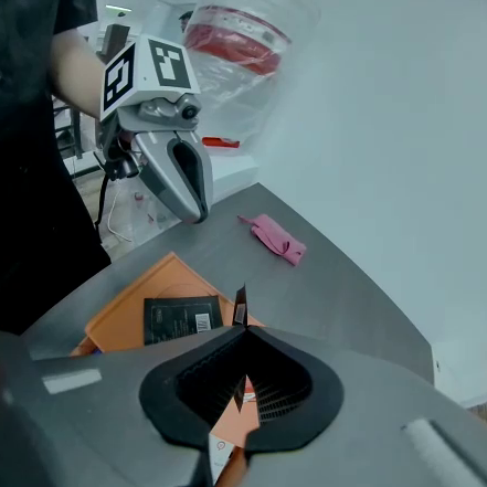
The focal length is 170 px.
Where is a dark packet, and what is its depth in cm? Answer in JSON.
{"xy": [173, 319], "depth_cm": 17.0}
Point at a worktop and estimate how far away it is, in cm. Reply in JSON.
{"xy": [339, 292], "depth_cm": 43.4}
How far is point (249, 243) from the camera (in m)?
0.395
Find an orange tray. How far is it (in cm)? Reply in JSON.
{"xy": [129, 309], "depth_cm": 15.4}
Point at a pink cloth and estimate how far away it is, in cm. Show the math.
Location: (277, 239)
Edge pixels: (251, 219), (300, 258)
Size in pixels = √((300 − 251)² + (258 − 219)²) = 63 px
Physical size ≈ 16.1 cm
Depth = focal length × physical size ÷ size in pixels = 170 × 16.1 ÷ 63 = 43.4 cm
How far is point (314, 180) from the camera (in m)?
0.514
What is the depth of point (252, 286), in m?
0.329
